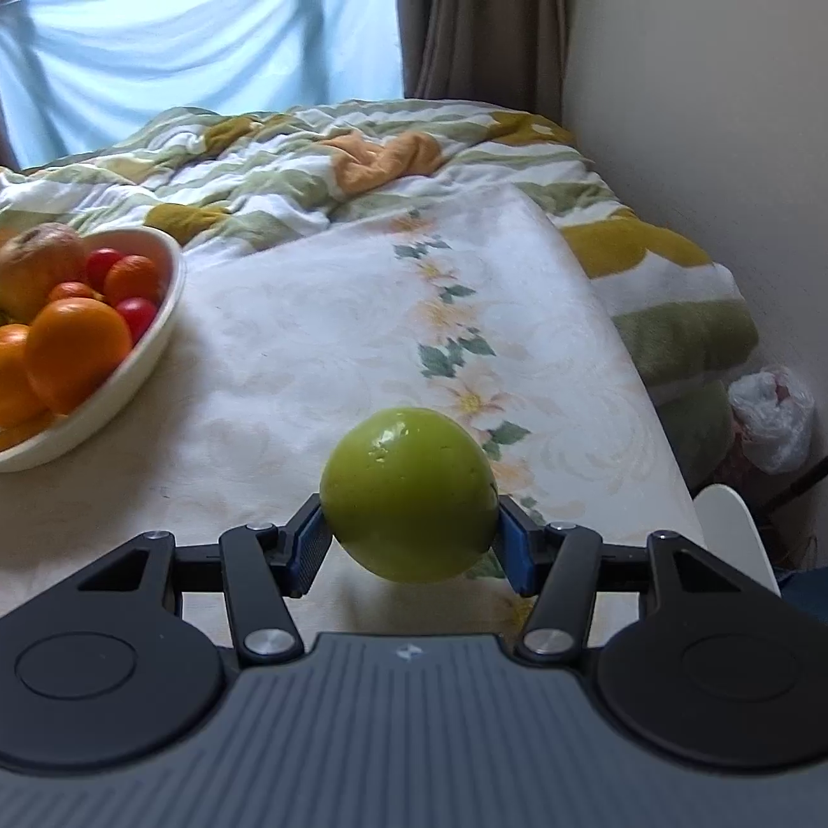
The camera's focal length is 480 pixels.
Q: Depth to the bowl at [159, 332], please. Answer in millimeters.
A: ~206 mm
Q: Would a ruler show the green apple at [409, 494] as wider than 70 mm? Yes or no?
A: no
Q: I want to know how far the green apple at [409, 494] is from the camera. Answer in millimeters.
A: ~111 mm
